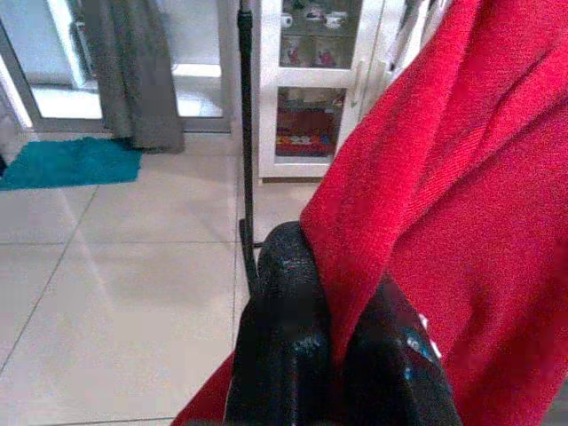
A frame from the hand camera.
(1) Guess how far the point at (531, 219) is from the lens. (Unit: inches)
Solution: about 4.0 in
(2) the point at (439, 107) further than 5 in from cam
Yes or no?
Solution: no
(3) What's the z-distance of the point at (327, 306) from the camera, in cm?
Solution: about 6.1 cm
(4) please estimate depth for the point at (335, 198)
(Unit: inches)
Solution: about 2.8 in
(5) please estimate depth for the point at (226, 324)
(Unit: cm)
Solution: about 95.0 cm
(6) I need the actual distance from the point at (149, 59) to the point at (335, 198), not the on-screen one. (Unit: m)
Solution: about 1.335 m
